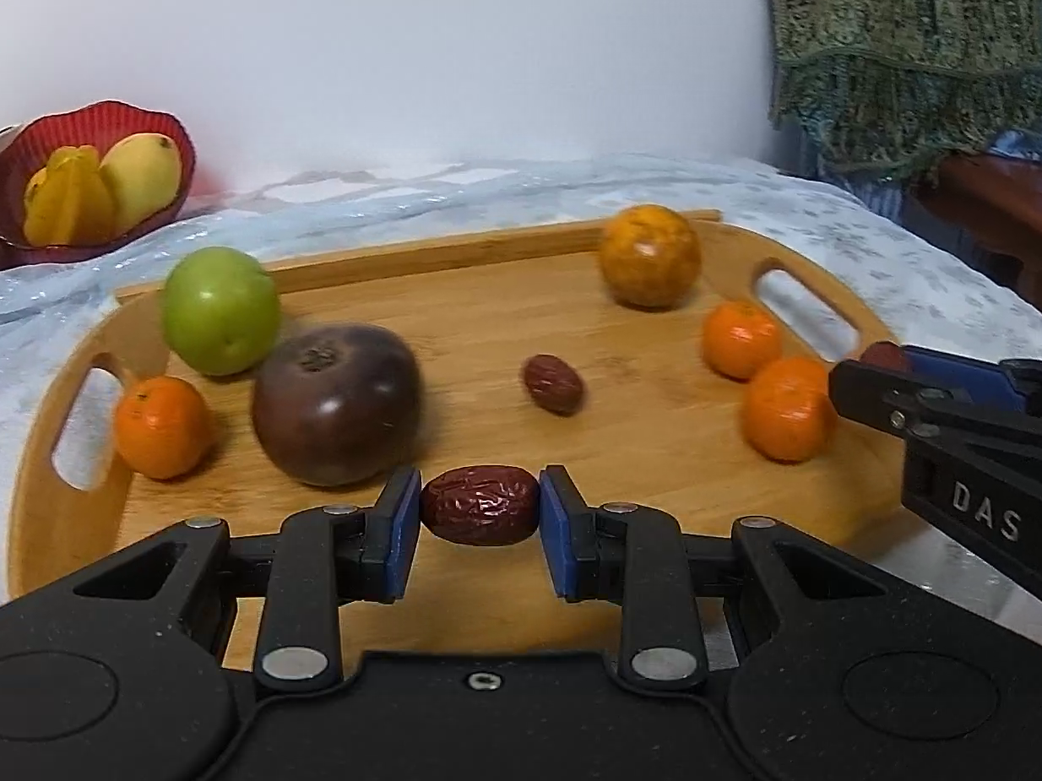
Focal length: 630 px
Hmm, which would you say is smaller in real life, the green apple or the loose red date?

the loose red date

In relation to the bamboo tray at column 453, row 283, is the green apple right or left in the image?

left

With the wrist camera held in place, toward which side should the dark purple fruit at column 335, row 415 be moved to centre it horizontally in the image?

right

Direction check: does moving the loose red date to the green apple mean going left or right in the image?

left

